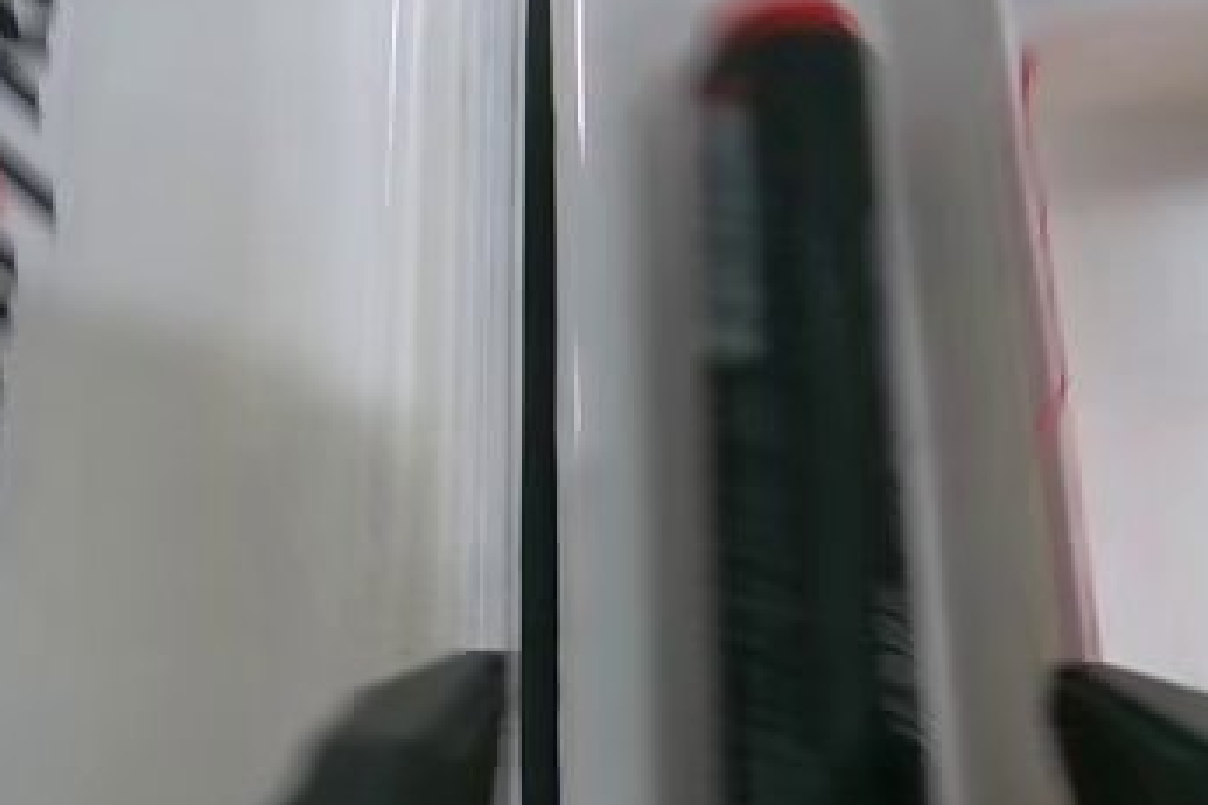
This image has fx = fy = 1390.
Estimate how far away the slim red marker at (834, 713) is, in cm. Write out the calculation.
Physical size ≈ 1.6 cm
Edges: (721, 719), (920, 710)
Apparent size = sqrt((920 - 721)^2 + (719 - 710)^2) = 199 px
Depth = focal length * physical size / apparent size = 1390 * 1.6 / 199 = 11.2 cm
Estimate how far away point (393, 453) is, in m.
0.13
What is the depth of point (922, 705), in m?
0.11
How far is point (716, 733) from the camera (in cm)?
11.5
